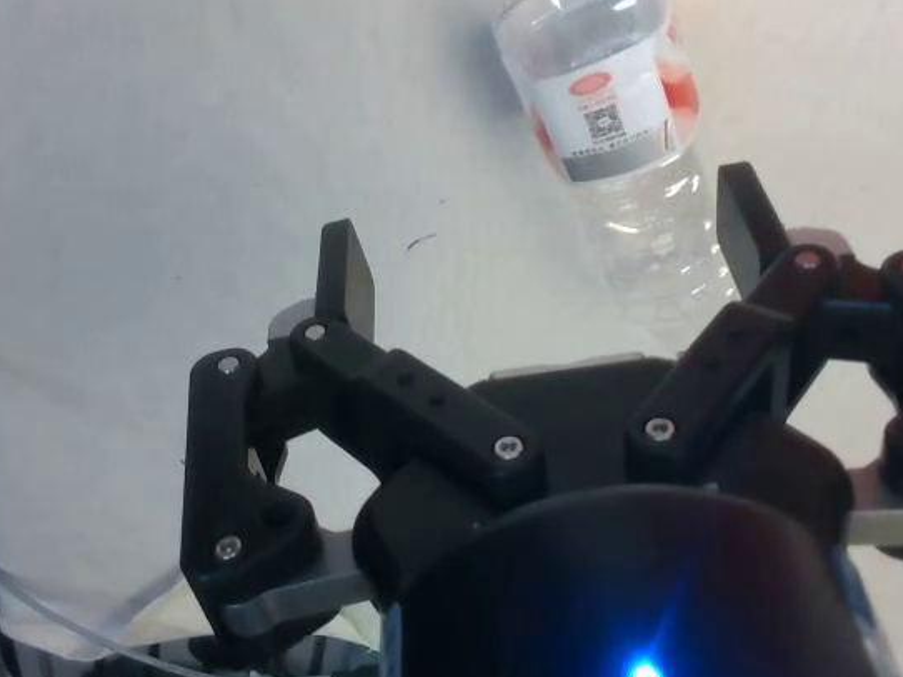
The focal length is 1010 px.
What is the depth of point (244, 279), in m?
0.490
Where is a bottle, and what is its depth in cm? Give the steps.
Position in the image: (585, 25)
Endpoints: (549, 157), (698, 112)
Size in pixels = √((698 − 549)² + (157 − 112)²) = 156 px
Physical size ≈ 5.4 cm
Depth = focal length × physical size / size in pixels = 1010 × 5.4 / 156 = 35.0 cm
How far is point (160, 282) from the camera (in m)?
0.492
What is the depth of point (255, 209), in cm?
45.9
